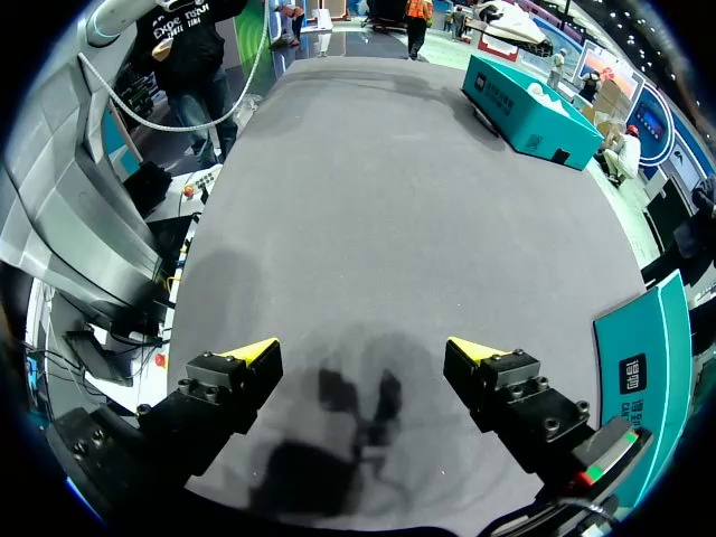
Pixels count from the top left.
[request] Find the depth of pixel (433, 263). Report lengths in m. Number only.
[reply] 0.277
[request] If you stretched a string from pixel (422, 222) straight to pixel (298, 404), how long would it be in m? Number only.
[reply] 0.265
[request] camera to pixel (298, 404) distance pls
Report lengths in m. Number only.
[reply] 0.196
[request] Is pixel (422, 222) in front of pixel (472, 289), as seen from the camera? True or false?
[reply] false
[request] In this picture, how far from the camera is pixel (265, 226) in m? Number only.
[reply] 0.296
[request] the depth at pixel (484, 204) in m? Number only.
[reply] 0.332
